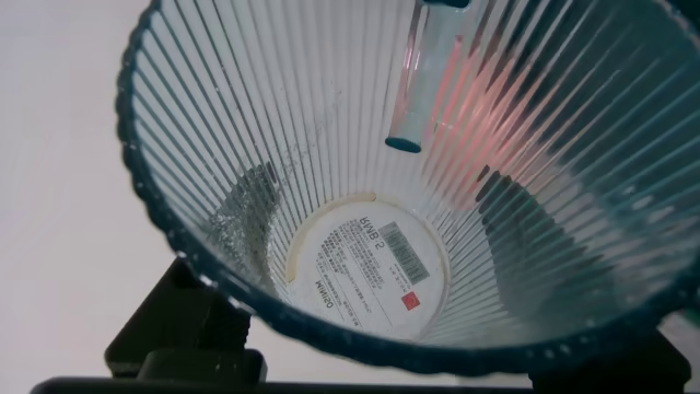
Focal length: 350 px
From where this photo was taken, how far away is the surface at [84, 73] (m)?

Maybe 0.329 meters.

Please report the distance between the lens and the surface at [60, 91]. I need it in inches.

About 12.8 inches from the camera.

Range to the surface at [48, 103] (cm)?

It's 32.4 centimeters away.

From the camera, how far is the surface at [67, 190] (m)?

Close to 0.311 meters.

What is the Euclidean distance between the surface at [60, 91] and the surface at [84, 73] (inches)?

Around 1.1 inches.

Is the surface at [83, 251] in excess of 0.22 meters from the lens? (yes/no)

yes

